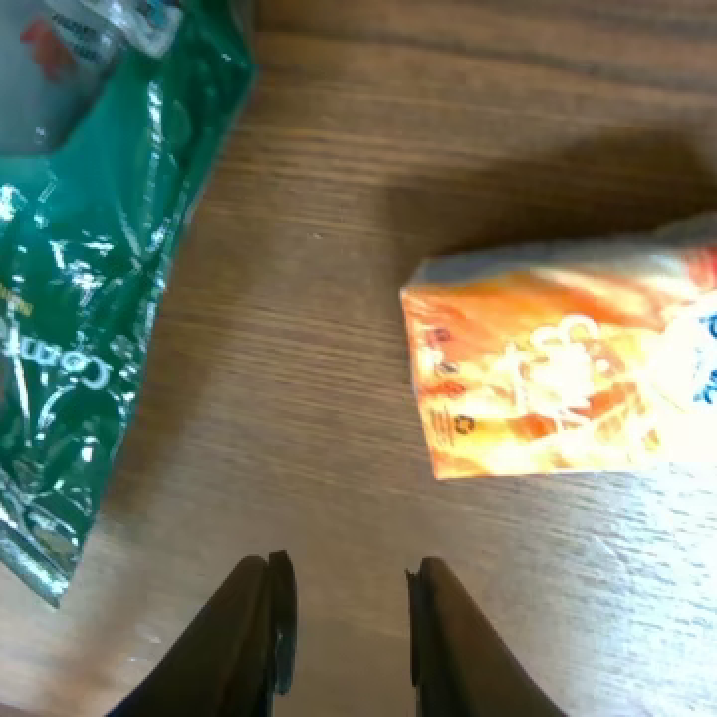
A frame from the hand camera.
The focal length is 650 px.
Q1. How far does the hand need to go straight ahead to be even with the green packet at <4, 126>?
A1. It's 8.9 centimeters.

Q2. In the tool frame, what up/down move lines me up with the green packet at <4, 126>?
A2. Move 5.7 centimeters up.

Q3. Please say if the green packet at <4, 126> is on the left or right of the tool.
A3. Pretty sure it's left.

